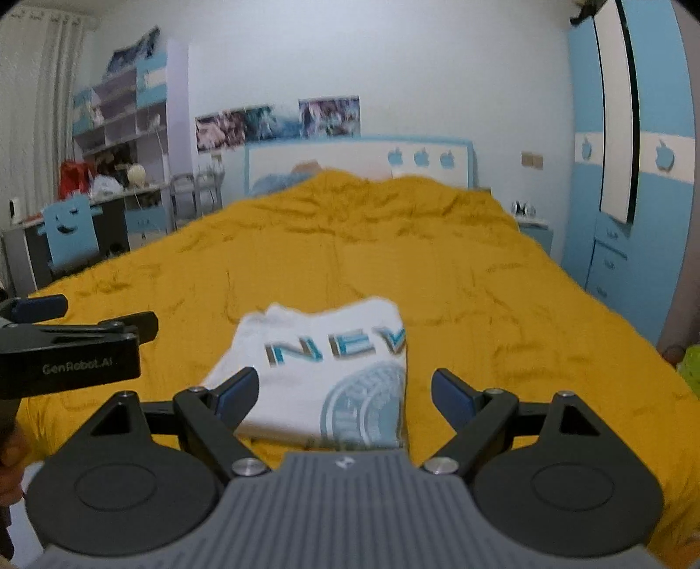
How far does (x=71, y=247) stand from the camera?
5.106 ft

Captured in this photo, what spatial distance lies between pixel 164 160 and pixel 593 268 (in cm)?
309.3

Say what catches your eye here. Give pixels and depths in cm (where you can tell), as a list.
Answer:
- small T-shirt (332, 372): 34.5 cm
- mustard-yellow quilted bedspread (481, 285): 68.0 cm
- blue-and-white wardrobe (634, 174)

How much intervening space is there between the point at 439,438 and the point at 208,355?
13.25 inches

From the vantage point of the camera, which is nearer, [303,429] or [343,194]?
[303,429]

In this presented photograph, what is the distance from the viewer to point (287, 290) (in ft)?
2.299

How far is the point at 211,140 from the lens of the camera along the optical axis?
7.061ft

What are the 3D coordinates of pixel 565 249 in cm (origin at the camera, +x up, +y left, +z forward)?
(34.3, -166.6, 205.4)

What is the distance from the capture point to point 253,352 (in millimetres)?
396

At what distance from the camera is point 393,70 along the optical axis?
1.786 m

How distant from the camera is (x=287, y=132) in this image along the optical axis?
81.20 inches

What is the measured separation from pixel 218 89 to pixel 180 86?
1.027 ft

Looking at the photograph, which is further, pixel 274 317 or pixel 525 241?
pixel 525 241

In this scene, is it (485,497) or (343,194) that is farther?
(343,194)

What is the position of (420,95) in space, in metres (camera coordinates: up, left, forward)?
(1.311, -0.499, 1.830)

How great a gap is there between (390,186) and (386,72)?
0.908 meters

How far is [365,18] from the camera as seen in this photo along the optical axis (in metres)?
1.638

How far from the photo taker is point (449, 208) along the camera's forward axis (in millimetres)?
1495
